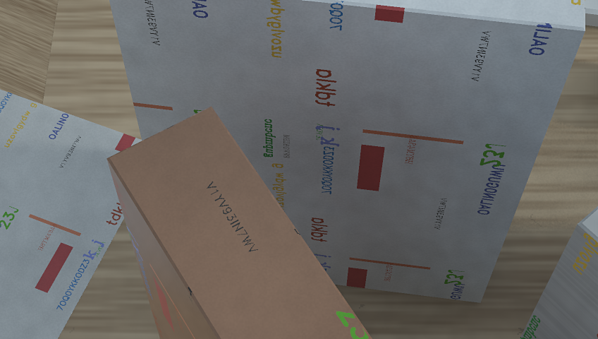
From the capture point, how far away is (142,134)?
41.6 cm

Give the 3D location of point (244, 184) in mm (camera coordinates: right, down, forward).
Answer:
(-16, 5, 316)

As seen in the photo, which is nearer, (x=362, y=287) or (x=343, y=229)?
(x=343, y=229)

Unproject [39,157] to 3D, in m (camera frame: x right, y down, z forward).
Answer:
(-0.135, -0.006, 0.550)

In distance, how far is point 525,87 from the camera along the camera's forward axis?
355 mm

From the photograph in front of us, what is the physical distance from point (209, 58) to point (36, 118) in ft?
0.737

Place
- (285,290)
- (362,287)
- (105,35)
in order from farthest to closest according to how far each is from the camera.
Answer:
1. (105,35)
2. (362,287)
3. (285,290)

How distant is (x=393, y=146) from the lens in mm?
399

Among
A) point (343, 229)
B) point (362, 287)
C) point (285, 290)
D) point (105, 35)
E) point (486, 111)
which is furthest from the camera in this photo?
point (105, 35)

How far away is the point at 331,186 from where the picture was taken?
16.96 inches

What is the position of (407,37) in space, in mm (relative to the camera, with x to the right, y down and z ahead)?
(35, -43, 341)

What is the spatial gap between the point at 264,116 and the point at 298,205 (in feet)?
0.223

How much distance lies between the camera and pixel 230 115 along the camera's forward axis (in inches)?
15.56

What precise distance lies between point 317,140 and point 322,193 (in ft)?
0.134

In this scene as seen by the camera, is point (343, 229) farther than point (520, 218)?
No

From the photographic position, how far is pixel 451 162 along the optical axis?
1.321 ft

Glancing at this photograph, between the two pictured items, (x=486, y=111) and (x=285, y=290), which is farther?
(x=486, y=111)

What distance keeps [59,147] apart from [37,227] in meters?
0.047

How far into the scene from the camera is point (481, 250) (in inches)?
18.18

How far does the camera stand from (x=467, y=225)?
444 mm

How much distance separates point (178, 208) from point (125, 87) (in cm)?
27.4

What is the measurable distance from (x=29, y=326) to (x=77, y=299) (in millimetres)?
25

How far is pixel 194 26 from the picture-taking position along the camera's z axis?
0.351 m
